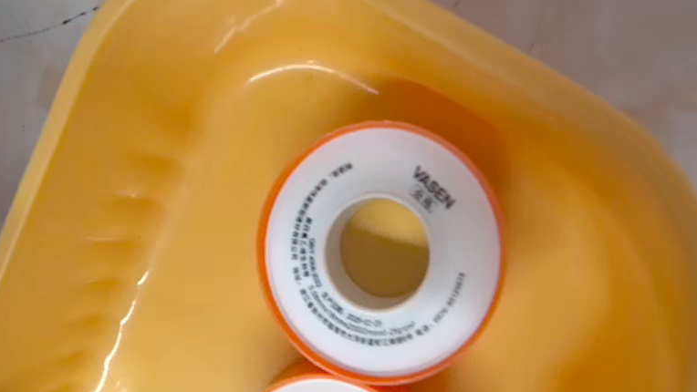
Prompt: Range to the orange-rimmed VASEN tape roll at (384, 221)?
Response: 7.9 inches

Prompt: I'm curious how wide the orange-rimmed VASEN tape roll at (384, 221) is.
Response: 2.8 inches

